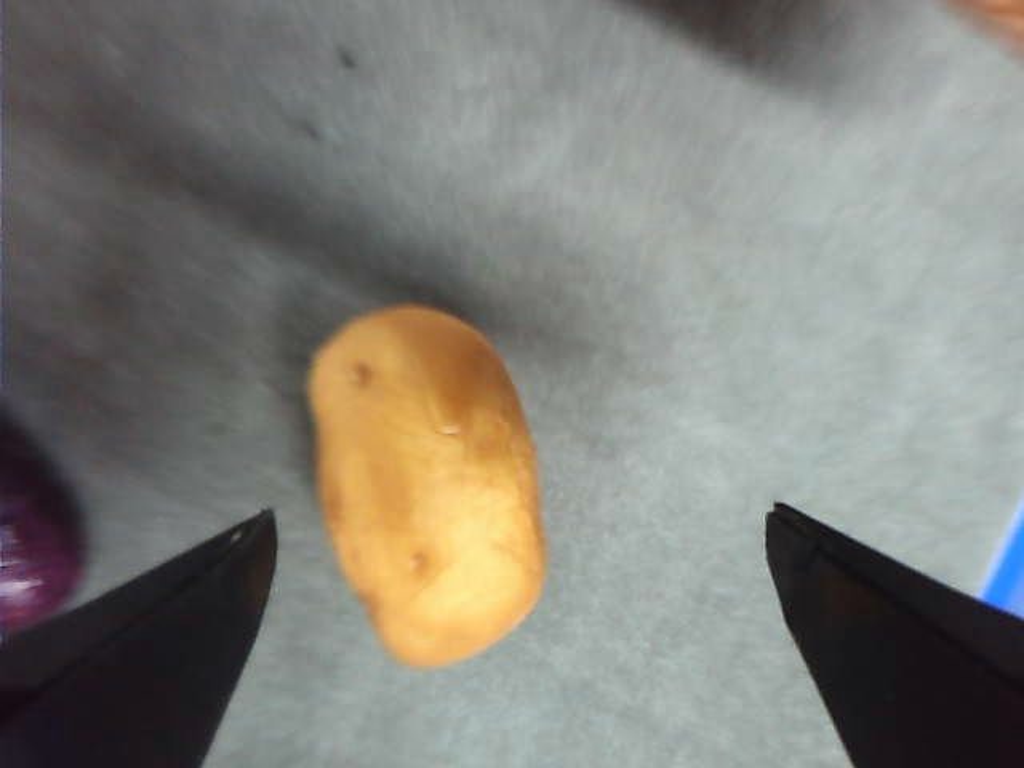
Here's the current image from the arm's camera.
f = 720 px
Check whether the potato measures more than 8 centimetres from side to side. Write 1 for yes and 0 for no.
0
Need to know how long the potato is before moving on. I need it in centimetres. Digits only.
9.1
